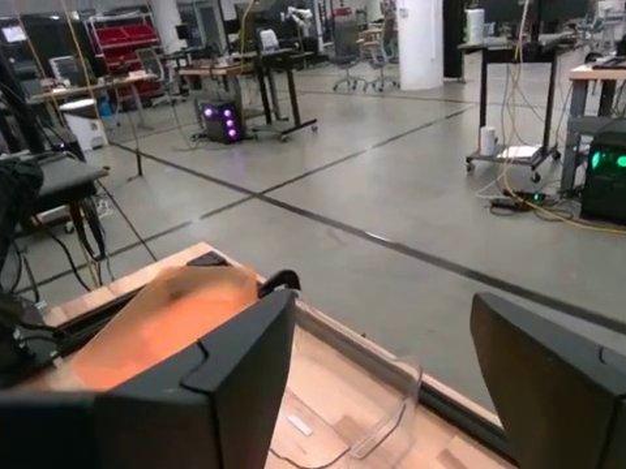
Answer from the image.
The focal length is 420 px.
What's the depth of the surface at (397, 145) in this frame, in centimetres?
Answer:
The camera is 435.9 cm from the surface at (397, 145).
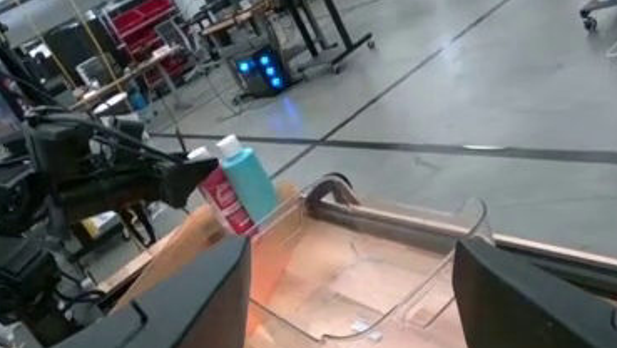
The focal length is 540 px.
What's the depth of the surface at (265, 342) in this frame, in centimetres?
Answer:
The camera is 60.0 cm from the surface at (265, 342).
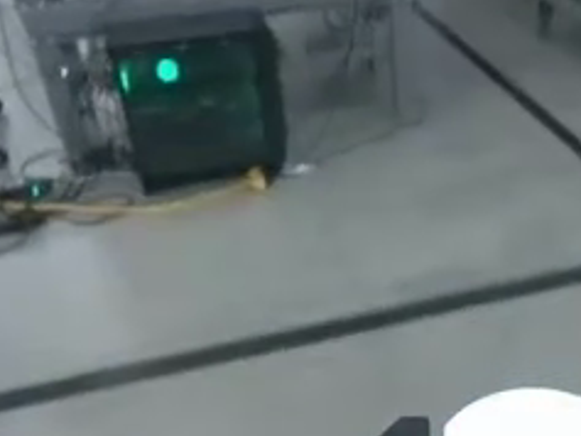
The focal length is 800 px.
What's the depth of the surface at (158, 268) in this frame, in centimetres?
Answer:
The camera is 236.0 cm from the surface at (158, 268).
